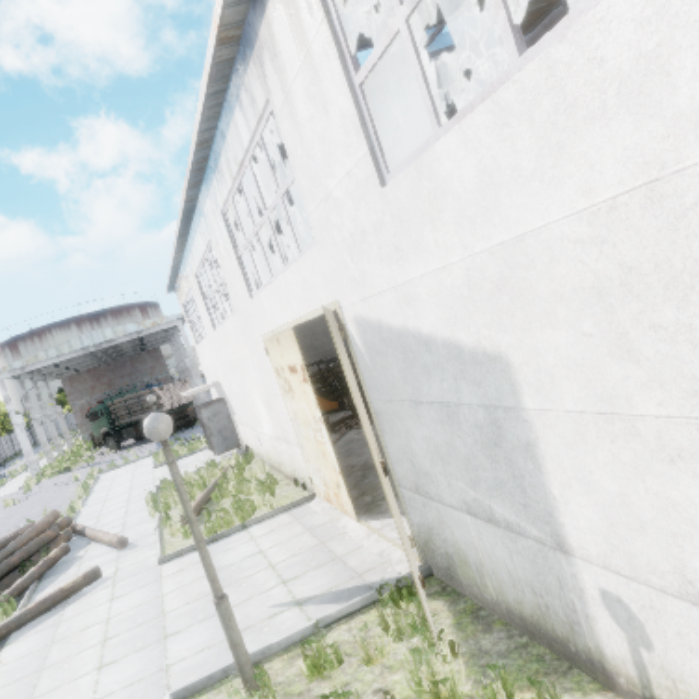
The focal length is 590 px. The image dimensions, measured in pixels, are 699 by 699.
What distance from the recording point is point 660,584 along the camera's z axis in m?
4.14

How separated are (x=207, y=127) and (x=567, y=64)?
886 cm

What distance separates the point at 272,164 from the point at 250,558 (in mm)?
7259

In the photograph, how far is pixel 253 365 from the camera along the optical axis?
52.6ft

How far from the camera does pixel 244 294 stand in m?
14.1

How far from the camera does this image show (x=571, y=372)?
14.1ft

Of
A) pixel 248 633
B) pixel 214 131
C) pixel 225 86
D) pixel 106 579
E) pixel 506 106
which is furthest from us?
pixel 106 579

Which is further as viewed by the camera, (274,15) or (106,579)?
(106,579)

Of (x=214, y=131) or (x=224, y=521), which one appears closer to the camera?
(x=214, y=131)

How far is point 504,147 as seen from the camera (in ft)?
13.8

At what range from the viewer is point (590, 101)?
3434mm

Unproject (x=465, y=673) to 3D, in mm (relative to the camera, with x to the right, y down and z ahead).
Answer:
(1169, 3291, 5957)

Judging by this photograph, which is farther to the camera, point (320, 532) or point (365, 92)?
point (320, 532)

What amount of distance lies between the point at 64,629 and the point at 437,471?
8.30m

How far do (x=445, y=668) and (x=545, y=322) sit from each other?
3.39 meters

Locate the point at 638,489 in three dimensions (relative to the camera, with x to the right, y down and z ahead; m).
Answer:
(1.95, 0.95, 4.05)

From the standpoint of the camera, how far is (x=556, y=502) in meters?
4.98

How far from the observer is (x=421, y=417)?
6.97 metres

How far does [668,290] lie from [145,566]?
1268cm

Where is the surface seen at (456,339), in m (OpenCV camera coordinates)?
(1.00, -0.09, 5.64)

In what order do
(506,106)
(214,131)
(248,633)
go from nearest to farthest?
1. (506,106)
2. (248,633)
3. (214,131)

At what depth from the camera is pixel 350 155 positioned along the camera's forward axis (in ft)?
21.2

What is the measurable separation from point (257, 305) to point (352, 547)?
5686 millimetres
